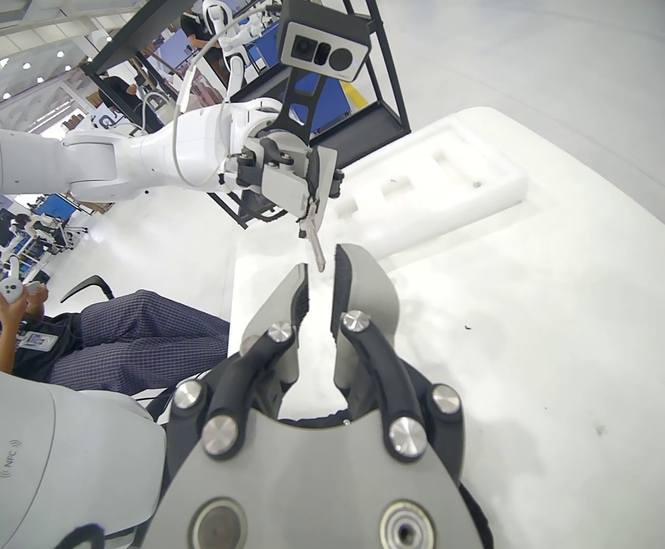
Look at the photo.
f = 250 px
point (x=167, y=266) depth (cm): 228.6
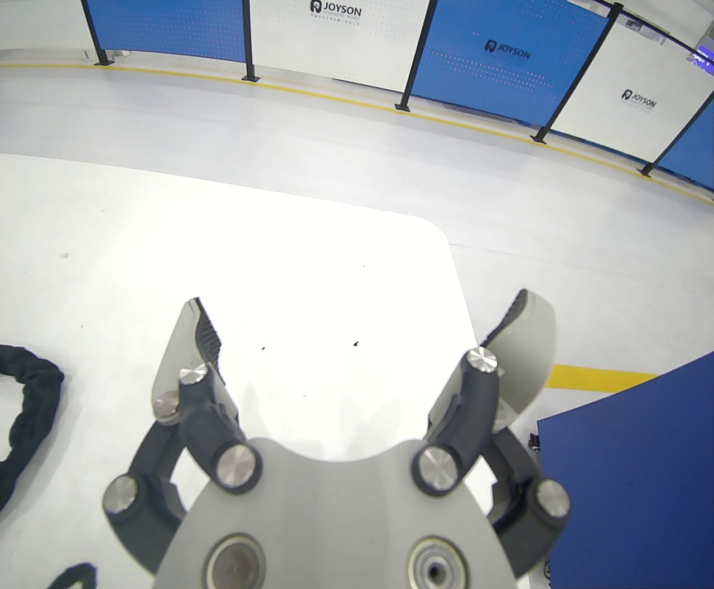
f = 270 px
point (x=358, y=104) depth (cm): 237.2
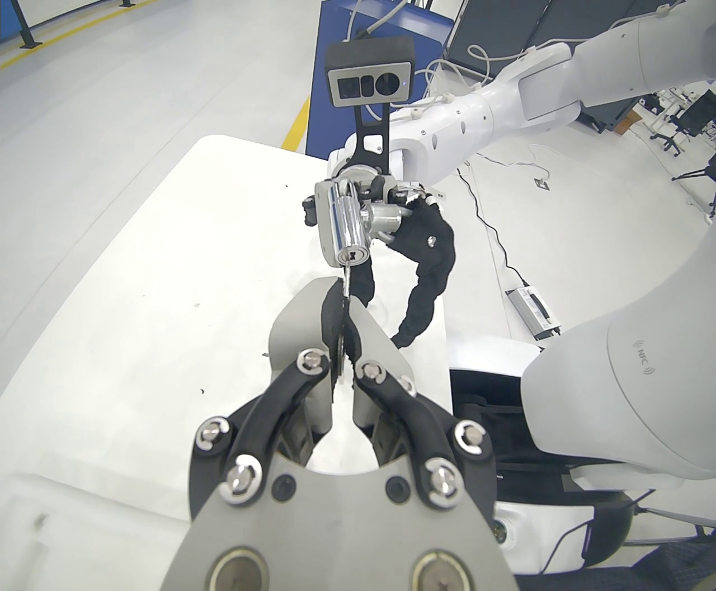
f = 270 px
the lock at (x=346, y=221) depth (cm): 14.4
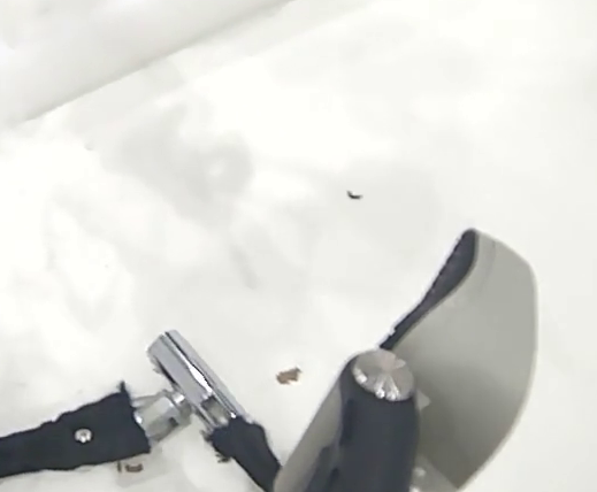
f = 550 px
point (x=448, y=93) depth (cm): 31.7
